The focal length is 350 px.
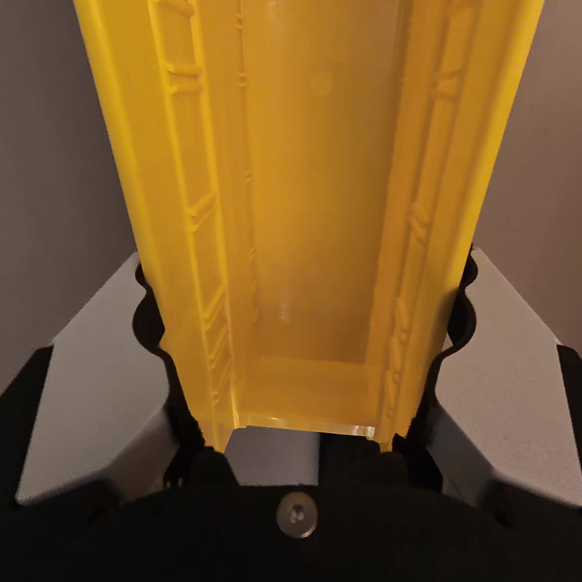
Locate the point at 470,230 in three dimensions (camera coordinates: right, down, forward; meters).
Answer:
(0.052, -0.018, 0.097)

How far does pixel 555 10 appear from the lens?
0.449 ft

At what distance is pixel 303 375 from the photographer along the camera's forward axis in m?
0.24

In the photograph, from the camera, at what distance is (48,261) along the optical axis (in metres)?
0.24

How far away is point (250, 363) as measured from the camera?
22.9 cm

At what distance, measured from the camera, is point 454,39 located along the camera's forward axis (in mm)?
99

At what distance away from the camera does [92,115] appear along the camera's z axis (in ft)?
0.62

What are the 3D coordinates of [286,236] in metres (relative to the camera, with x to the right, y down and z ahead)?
(-0.002, -0.033, 0.204)

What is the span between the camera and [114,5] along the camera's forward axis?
84 mm

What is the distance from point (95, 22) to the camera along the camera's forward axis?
81 mm

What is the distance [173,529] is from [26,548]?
0.02 meters

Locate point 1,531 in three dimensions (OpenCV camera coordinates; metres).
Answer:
(-0.043, 0.036, 0.057)

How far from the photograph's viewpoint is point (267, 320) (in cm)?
23.5
